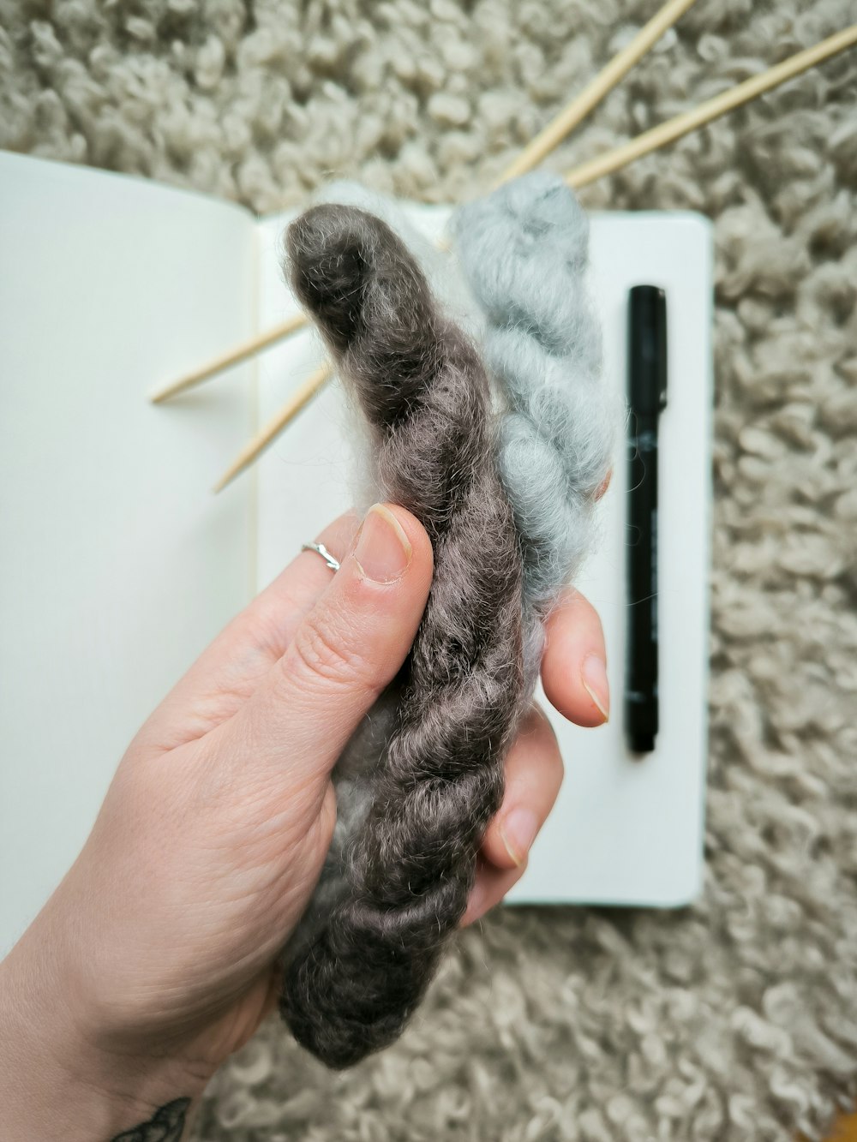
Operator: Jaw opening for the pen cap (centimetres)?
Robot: About 1.1 cm across.
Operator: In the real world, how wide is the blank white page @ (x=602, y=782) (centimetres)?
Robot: I'd put it at 13.5 cm.
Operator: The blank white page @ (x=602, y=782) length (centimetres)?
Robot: Best guess, 22.2 cm.
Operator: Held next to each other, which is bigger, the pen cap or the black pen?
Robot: In real life, the black pen.
